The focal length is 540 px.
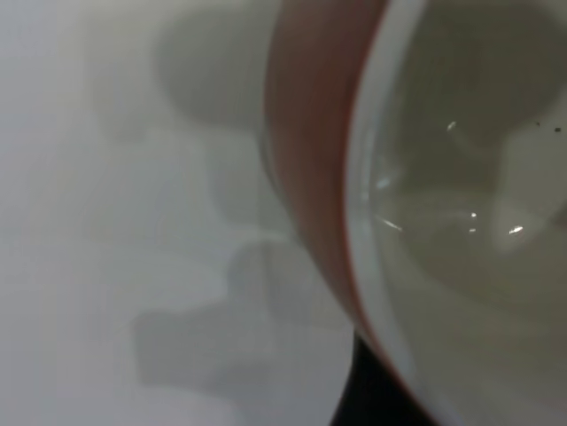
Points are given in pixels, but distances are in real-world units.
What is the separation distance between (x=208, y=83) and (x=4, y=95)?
33 millimetres

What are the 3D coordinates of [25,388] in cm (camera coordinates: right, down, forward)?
(-5.2, 3.3, 10.8)

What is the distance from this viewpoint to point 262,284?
0.11 metres

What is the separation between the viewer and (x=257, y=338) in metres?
0.11

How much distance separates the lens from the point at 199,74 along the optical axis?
94 mm

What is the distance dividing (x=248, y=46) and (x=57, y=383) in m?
0.07

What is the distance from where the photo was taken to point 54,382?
108 millimetres

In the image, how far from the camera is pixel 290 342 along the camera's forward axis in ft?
0.36

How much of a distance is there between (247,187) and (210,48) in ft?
0.08

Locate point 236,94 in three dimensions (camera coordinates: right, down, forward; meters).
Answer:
(-0.009, -0.022, 0.096)

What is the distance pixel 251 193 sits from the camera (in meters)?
0.10

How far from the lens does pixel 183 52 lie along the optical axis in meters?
0.09

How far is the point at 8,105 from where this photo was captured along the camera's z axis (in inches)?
3.61

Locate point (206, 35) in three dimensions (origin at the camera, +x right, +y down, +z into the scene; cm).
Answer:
(-1.4, -3.1, 9.3)

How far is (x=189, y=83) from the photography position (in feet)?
0.31

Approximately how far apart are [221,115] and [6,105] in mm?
36
